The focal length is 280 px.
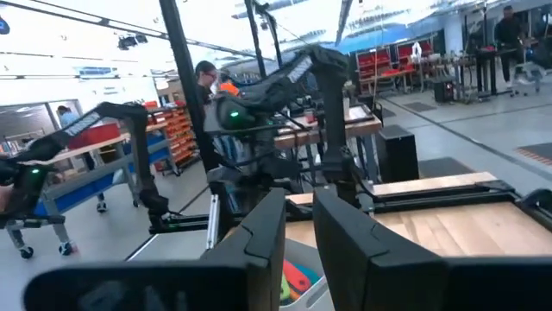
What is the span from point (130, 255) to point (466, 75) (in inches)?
240.01

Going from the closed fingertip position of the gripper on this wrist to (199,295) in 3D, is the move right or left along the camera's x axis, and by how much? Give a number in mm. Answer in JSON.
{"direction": "left", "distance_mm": 20}

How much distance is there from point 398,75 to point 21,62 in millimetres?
6220

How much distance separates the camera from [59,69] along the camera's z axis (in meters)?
4.215

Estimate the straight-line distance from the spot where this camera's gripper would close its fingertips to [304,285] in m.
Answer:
0.397

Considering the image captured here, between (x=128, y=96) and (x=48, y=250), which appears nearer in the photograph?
(x=48, y=250)

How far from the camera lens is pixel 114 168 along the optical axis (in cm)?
353.0

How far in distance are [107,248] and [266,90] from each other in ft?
10.296

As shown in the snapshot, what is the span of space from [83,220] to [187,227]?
387.1 centimetres

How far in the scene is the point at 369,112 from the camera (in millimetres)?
2230

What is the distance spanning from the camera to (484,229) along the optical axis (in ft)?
1.888

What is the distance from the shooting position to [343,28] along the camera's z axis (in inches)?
201.14

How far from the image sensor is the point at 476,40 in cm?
504.1

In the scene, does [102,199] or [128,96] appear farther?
[128,96]

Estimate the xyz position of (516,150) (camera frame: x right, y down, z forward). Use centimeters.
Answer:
(257.4, -3.5, 296.3)

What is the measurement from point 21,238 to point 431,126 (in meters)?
5.650

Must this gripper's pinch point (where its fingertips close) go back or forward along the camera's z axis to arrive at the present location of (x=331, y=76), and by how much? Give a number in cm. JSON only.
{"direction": "forward", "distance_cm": 56.2}

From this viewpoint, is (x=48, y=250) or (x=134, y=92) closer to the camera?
(x=48, y=250)

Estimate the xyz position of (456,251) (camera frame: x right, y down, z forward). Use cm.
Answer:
(34.6, 18.5, 52.8)

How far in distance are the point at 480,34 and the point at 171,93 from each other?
18.666 feet

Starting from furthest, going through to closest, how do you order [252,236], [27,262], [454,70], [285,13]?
1. [454,70]
2. [285,13]
3. [27,262]
4. [252,236]

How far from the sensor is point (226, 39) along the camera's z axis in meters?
4.979

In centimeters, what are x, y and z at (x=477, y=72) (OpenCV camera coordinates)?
(376.9, -150.2, 517.0)

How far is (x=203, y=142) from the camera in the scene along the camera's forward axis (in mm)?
782

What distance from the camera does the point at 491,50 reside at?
497.9cm

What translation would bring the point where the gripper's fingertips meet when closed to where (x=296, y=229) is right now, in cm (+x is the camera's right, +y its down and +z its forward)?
(4.8, 18.1, 63.9)

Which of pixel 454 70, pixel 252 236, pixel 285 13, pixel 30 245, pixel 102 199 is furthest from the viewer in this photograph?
pixel 454 70
